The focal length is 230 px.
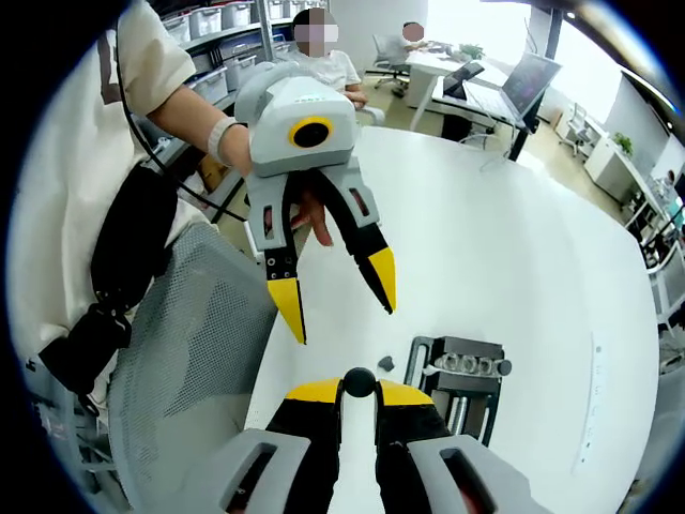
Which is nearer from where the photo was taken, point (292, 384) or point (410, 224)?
point (292, 384)

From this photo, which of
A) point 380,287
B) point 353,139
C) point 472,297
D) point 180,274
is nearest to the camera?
point 353,139

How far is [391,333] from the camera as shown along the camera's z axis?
11.03 inches

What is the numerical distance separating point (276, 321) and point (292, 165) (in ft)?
0.70

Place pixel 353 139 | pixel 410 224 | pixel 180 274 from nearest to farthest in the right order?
pixel 353 139 < pixel 180 274 < pixel 410 224

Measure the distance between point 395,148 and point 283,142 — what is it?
0.43 metres

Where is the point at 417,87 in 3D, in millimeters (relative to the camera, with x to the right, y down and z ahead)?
(672, -1926, 1724)

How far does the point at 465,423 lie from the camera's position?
0.20 metres

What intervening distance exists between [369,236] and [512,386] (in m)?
0.29

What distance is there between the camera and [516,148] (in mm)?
557

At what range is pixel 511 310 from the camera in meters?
0.28

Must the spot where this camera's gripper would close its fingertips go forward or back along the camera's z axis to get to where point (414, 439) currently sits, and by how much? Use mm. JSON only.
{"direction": "back", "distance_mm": 71}

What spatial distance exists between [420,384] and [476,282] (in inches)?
6.79

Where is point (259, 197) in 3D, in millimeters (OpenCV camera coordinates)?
(-67, -53, 146)

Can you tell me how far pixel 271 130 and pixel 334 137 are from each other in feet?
0.14

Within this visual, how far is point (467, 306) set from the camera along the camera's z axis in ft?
0.95

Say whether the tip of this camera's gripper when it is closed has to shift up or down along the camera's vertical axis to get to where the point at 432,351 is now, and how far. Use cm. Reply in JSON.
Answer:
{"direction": "down", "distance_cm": 3.6}

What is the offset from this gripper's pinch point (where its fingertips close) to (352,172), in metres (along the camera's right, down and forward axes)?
(-0.005, -0.141, 0.046)

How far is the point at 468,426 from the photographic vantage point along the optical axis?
0.19 m

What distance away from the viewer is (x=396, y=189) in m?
0.40

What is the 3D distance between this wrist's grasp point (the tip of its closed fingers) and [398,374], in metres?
0.15

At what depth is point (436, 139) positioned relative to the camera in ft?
1.61

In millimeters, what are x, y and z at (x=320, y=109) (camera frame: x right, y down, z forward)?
(-19, -92, 105)

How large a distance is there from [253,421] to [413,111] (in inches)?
109.50

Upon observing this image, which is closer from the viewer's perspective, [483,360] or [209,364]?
[483,360]

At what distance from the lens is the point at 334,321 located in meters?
0.29

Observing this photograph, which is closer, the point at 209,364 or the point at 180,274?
the point at 180,274
